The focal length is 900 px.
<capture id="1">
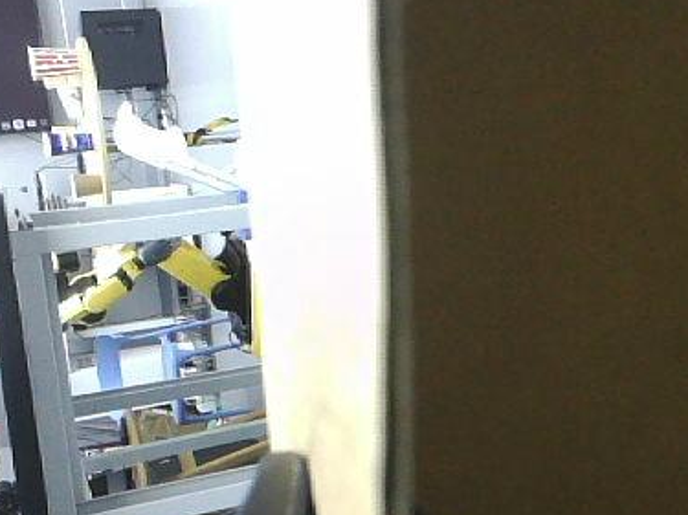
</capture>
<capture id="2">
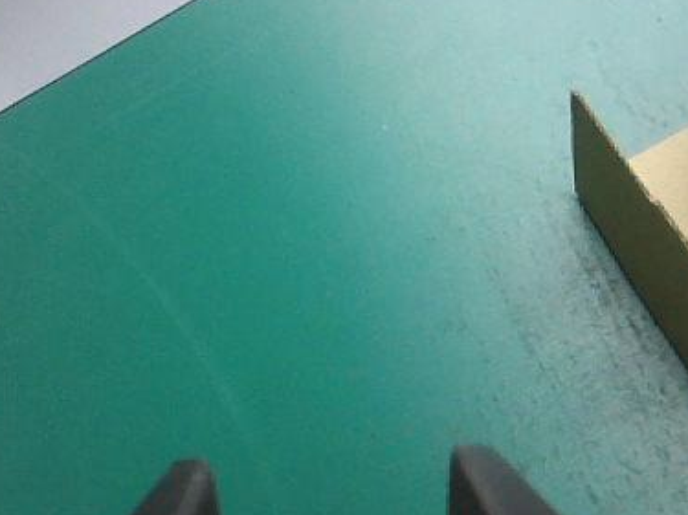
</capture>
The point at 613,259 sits 0.46 m from the camera.
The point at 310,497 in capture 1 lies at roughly 0.10 m from the camera.
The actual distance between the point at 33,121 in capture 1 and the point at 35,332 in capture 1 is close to 2.78 m.
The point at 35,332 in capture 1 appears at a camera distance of 1.46 m.
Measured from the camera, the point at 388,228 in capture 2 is 0.50 m away.
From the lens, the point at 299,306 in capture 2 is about 0.51 m away.
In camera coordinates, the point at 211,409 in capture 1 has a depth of 2.89 m.
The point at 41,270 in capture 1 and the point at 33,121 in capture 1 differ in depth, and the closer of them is the point at 41,270 in capture 1.
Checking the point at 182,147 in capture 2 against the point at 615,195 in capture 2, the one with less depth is the point at 615,195 in capture 2.
